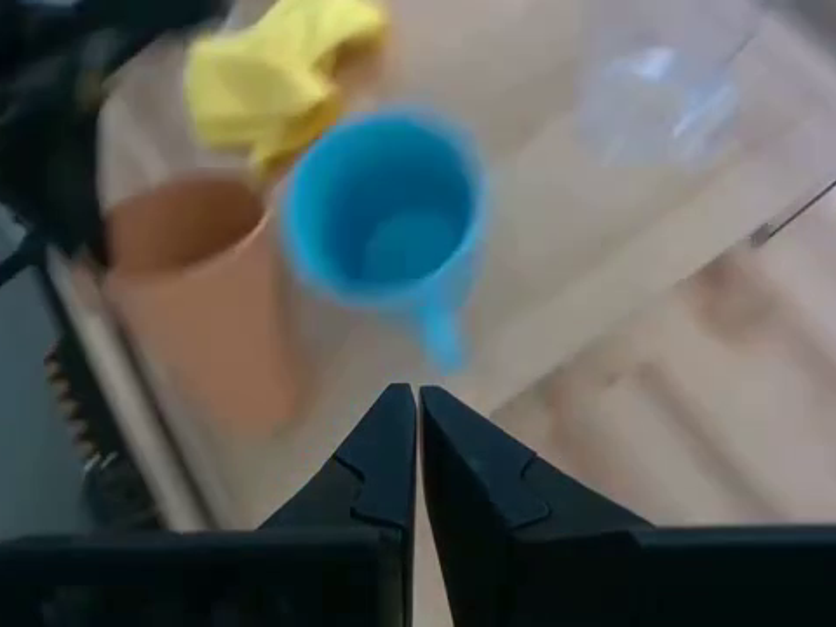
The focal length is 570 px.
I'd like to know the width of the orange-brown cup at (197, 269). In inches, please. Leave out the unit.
2.6
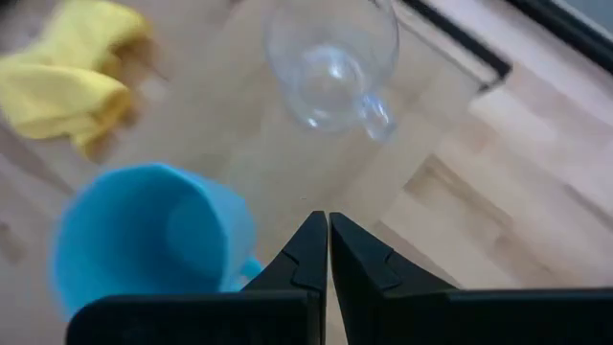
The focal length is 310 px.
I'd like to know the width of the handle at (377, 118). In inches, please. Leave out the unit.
0.9
